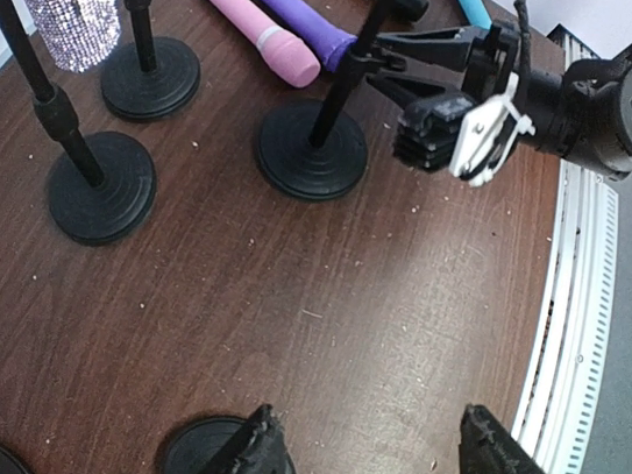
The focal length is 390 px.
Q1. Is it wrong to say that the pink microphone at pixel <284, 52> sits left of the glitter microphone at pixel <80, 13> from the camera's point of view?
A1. yes

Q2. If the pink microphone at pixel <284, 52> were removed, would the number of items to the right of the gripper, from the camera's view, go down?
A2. no

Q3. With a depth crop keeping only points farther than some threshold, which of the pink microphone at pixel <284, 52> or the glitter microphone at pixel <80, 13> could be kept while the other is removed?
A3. the pink microphone

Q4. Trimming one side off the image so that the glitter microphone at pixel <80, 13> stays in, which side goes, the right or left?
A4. right

